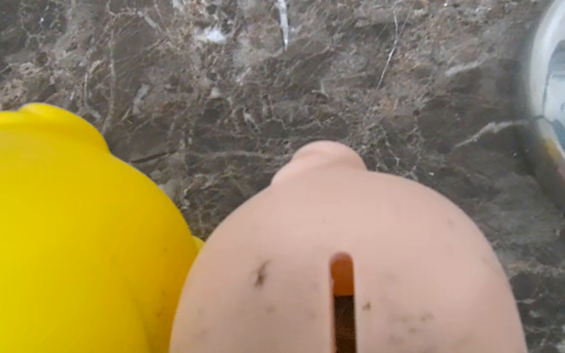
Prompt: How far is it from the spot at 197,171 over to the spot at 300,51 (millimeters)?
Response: 76

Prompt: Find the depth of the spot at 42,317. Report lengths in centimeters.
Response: 10.2

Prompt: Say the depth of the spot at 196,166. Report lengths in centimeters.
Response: 21.2

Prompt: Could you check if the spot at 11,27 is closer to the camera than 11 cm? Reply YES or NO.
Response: NO

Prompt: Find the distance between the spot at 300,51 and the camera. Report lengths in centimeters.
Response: 22.2

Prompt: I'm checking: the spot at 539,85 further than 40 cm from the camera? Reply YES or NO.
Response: NO

